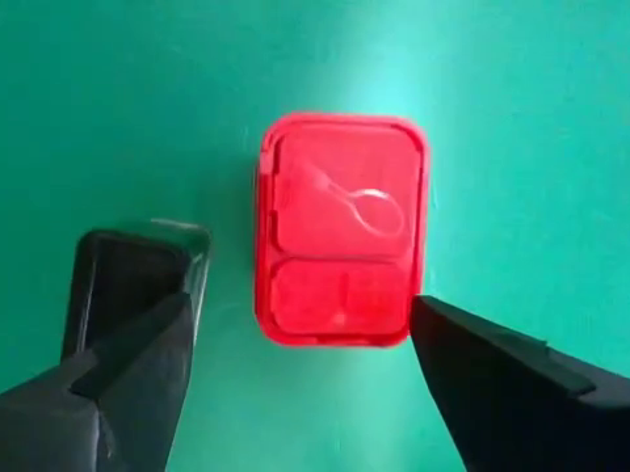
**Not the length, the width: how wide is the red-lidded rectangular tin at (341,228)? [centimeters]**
4.5 cm

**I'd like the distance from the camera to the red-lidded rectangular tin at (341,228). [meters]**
0.112 m

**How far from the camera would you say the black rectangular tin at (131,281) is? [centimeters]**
11.3 cm

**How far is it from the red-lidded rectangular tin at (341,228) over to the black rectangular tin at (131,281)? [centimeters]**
5.7 cm

